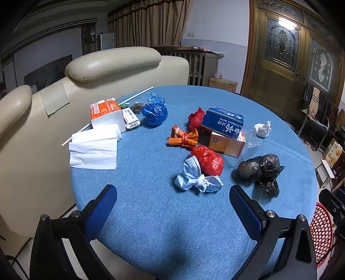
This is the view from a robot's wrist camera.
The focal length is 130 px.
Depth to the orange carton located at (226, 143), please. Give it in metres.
0.280 metres
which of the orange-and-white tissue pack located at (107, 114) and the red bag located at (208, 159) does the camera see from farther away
the orange-and-white tissue pack
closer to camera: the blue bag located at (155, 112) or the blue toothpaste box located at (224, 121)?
the blue toothpaste box
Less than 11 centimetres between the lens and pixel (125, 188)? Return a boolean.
false
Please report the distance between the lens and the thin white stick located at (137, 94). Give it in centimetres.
59.2 centimetres
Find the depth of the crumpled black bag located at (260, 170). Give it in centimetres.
21.1 centimetres
